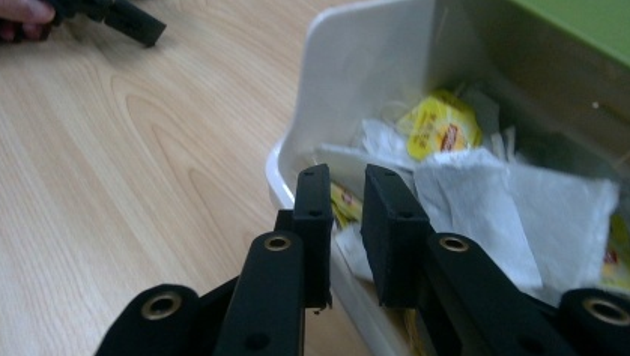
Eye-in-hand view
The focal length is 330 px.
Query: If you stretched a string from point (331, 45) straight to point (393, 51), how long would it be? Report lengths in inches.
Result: Around 1.3 in.
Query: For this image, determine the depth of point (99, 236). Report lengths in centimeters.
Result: Around 17.7 cm.
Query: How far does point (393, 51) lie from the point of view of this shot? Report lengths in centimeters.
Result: Around 13.5 cm.
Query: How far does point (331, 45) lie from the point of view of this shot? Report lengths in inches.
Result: Around 4.6 in.
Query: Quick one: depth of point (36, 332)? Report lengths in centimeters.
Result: Around 14.8 cm.
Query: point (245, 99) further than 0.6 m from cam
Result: No.
